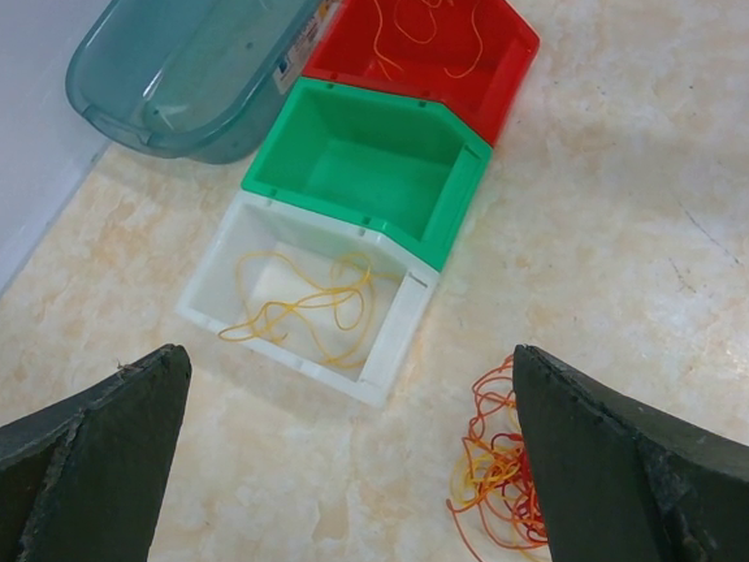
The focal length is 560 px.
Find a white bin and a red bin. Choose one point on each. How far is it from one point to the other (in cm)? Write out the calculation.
White bin: at (264, 225), depth ~ 51.0 cm
Red bin: at (451, 39), depth ~ 53.6 cm
Offset in the image plane ~ 25.2 cm
Depth offset = 53.6 - 51.0 = 2.6 cm
Total distance = sqrt(offset in the image plane**2 + depth offset**2) = sqrt(25.2**2 + 2.6**2) = 25.3 cm
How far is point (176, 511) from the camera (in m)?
0.482
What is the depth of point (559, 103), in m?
0.513
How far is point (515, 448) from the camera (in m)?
0.413
